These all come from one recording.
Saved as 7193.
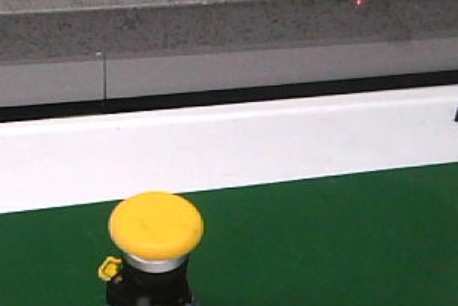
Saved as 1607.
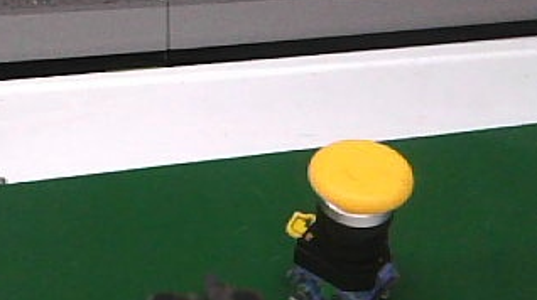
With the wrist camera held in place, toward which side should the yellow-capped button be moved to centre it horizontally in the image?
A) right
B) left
B)
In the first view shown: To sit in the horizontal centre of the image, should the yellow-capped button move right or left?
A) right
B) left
A)
